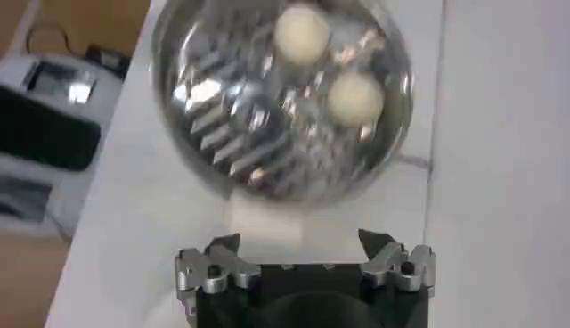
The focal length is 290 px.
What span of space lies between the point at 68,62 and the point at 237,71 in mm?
929

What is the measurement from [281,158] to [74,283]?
367 millimetres

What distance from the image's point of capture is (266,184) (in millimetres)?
361

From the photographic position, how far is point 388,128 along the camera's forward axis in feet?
1.151

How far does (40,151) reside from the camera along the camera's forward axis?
790 mm

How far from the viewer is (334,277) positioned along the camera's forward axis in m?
0.130

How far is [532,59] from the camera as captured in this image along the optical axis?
26.76 inches

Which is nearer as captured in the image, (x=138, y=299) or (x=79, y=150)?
(x=138, y=299)

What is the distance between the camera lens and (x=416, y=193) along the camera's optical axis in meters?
0.568

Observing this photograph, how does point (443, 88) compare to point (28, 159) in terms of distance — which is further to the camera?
point (28, 159)

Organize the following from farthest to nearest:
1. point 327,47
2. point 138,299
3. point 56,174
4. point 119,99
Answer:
point 56,174 → point 119,99 → point 138,299 → point 327,47

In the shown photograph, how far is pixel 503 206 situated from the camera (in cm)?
58.9

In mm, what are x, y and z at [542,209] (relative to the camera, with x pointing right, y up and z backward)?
(542, -88, -607)

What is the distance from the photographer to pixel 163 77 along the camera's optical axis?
12.06 inches

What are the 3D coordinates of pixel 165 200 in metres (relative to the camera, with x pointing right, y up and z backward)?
(-0.200, -0.054, -0.475)

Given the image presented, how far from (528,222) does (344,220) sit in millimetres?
403

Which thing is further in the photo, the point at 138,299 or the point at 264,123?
the point at 138,299

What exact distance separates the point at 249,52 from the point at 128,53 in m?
1.101

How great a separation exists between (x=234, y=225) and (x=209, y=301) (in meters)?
0.181

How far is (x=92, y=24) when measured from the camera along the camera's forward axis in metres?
1.215

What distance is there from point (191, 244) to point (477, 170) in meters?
0.573

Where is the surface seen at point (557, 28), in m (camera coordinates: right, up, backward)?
(0.665, 0.345, -0.710)

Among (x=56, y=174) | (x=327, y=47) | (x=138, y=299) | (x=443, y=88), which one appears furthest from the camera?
(x=56, y=174)
